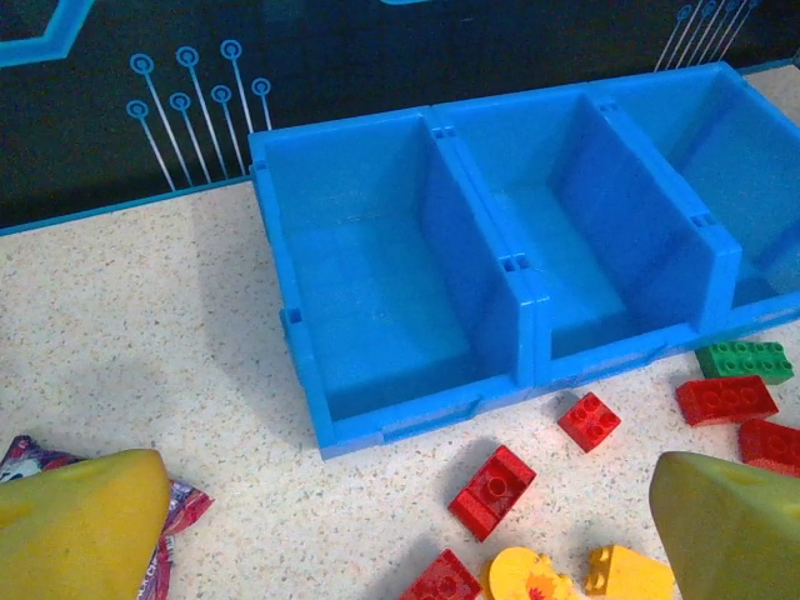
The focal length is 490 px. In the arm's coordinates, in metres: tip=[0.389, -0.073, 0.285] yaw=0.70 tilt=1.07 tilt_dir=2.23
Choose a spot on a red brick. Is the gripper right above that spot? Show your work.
Red brick: at (493, 491)
Where the gripper would land: (377, 585)
Offset right in the image ~ 0.079 m
Offset up in the image ~ 0.059 m
Image right, in the arm's axes = (cos(yaw), sin(yaw)) = (cos(0.70), sin(0.70)) = (0.765, 0.644)
Image up, in the arm's axes = (-sin(yaw), cos(yaw)) = (-0.644, 0.765)
Move = offset right * image right + offset up * image up = 0.079 * (0.765, 0.644) + 0.059 * (-0.644, 0.765) = (0.022, 0.096) m
Target = tip + move = (0.389, -0.073) + (0.022, 0.096) = (0.411, 0.023) m
Distance to move = sqrt(0.022**2 + 0.096**2) = 0.098 m
Lined up (within 0.02 m)? 0.098 >= 0.02, so no
